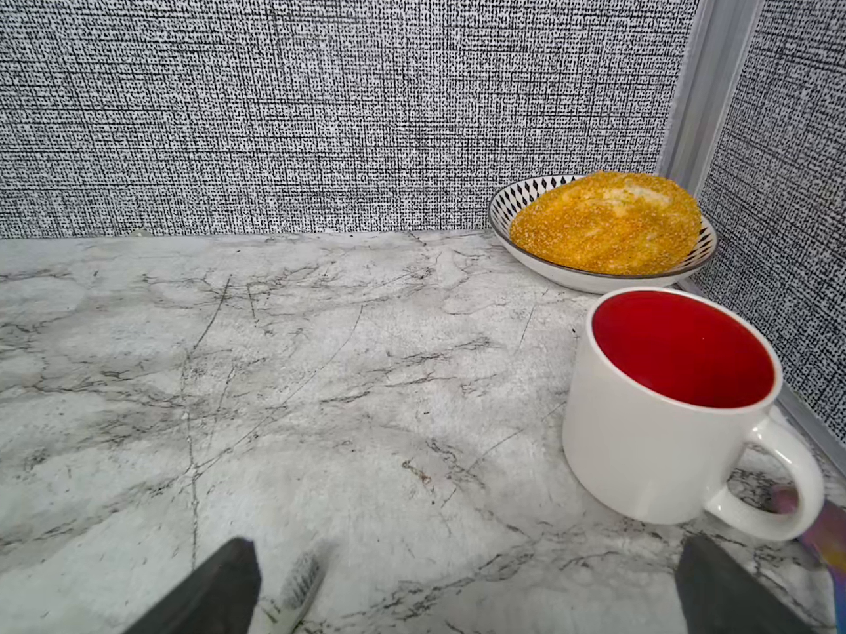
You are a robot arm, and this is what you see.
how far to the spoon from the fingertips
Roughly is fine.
21 cm
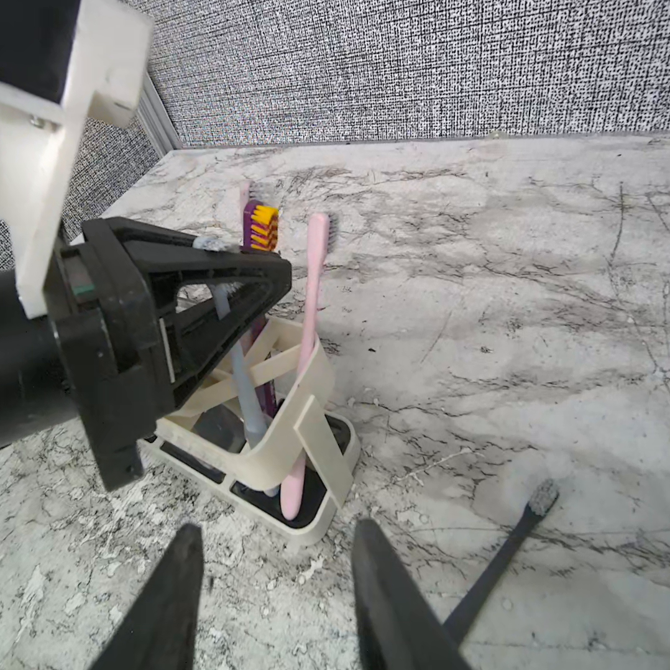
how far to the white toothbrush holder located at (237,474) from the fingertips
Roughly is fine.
12 cm
